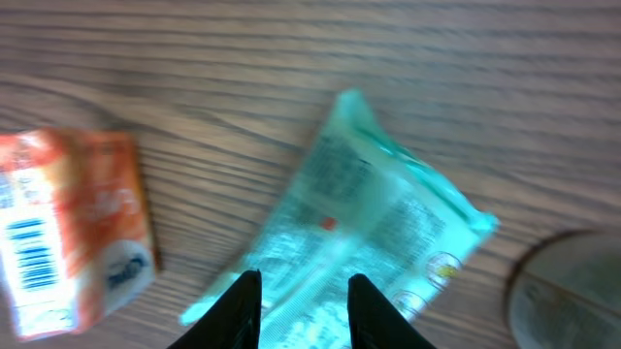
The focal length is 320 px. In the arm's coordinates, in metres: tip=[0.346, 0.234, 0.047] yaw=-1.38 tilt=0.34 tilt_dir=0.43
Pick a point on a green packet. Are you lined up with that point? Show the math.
Green packet: at (372, 217)
Where the gripper would land: (315, 248)
Offset right in the image ≈ 0.023 m
Offset up in the image ≈ 0.014 m
Image right, in the arm's axes = (cos(yaw), sin(yaw)) = (cos(-1.38), sin(-1.38)) = (0.190, -0.982)
Image up, in the arm's axes = (-sin(yaw), cos(yaw)) = (0.982, 0.190)
Move = offset right * image right + offset up * image up = 0.023 * (0.190, -0.982) + 0.014 * (0.982, 0.190) = (0.018, -0.020) m
Target = tip + move = (0.346, 0.234) + (0.018, -0.020) = (0.364, 0.214) m
Distance to move = sqrt(0.018^2 + (-0.020)^2) = 0.027 m
Lined up (within 0.02 m)? 0.027 >= 0.02, so no
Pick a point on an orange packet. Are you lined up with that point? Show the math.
Orange packet: at (76, 237)
Where the gripper would land: (315, 248)
Offset right in the image ≈ -0.086 m
Offset up in the image ≈ 0.007 m
Image right, in the arm's axes = (cos(yaw), sin(yaw)) = (cos(-1.38), sin(-1.38)) = (0.190, -0.982)
Image up, in the arm's axes = (-sin(yaw), cos(yaw)) = (0.982, 0.190)
Move = offset right * image right + offset up * image up = -0.086 * (0.190, -0.982) + 0.007 * (0.982, 0.190) = (-0.009, 0.086) m
Target = tip + move = (0.346, 0.234) + (-0.009, 0.086) = (0.337, 0.320) m
Distance to move = sqrt((-0.009)^2 + 0.086^2) = 0.086 m
Lined up (within 0.02 m)? 0.086 >= 0.02, so no
